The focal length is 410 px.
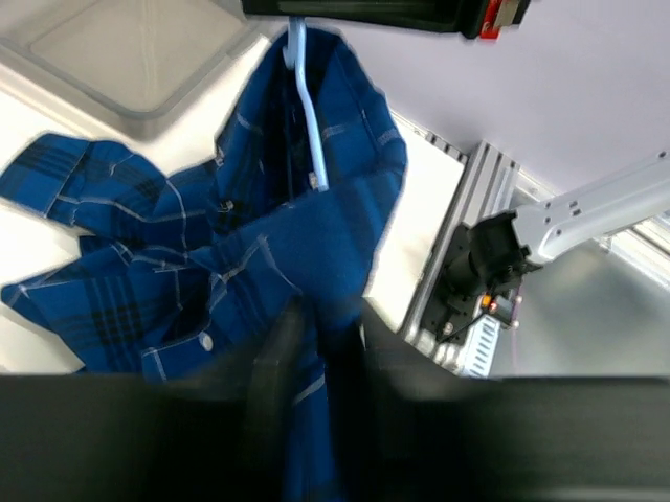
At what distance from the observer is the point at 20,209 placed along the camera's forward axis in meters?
0.450

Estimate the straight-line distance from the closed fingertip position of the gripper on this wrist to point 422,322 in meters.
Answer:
0.424

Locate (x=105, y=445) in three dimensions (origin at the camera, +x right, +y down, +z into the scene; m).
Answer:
(-0.023, 0.019, 0.039)

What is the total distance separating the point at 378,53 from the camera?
2.360 feet

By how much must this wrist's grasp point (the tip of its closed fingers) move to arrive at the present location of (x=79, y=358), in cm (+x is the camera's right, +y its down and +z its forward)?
(-23.3, 7.5, 21.9)

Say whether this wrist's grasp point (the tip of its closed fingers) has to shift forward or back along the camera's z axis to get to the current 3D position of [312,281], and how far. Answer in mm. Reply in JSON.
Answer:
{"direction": "back", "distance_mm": 26}

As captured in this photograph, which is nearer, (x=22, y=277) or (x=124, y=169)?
(x=22, y=277)

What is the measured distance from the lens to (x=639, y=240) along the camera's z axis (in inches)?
30.46

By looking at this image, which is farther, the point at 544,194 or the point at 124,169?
the point at 544,194

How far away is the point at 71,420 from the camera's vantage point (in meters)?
0.035

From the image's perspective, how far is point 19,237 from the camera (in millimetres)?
437

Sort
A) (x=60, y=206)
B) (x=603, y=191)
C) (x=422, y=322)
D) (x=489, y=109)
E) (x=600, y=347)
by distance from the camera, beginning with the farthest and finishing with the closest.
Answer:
(x=489, y=109)
(x=600, y=347)
(x=422, y=322)
(x=60, y=206)
(x=603, y=191)

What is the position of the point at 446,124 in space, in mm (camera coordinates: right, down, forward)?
(207, -244, 766)

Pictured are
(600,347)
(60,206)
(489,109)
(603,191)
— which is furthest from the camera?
(489,109)

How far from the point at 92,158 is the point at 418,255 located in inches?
17.67

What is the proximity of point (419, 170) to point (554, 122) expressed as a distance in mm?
243

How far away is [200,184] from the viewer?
0.483 m

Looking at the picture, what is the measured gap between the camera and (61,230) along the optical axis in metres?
0.455

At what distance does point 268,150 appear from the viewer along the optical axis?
217 mm

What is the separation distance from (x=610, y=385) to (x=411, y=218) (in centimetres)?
61.0

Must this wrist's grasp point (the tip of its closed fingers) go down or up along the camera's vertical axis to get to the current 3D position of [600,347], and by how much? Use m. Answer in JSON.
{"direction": "down", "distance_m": 0.131}

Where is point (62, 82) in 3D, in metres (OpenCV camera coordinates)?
(-0.327, -0.206, 0.480)

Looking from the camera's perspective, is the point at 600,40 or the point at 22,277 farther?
the point at 600,40

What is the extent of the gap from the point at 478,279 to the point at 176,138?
17.73 inches

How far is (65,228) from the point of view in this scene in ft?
1.500

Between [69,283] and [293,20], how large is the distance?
1.101 feet

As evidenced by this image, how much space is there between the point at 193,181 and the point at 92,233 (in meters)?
0.125
